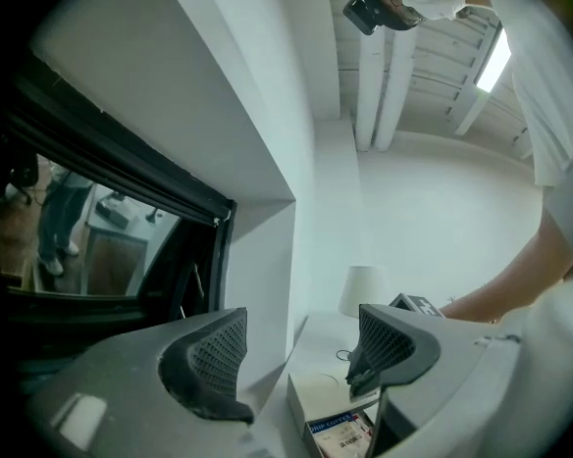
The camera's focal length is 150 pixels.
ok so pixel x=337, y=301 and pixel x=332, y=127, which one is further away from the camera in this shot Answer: I'd go with pixel x=332, y=127.
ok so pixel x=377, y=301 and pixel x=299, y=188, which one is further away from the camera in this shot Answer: I'd go with pixel x=299, y=188.
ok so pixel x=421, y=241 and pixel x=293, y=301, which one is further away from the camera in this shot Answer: I'd go with pixel x=421, y=241.
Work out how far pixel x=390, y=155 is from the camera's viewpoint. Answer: 125.6 cm or so.
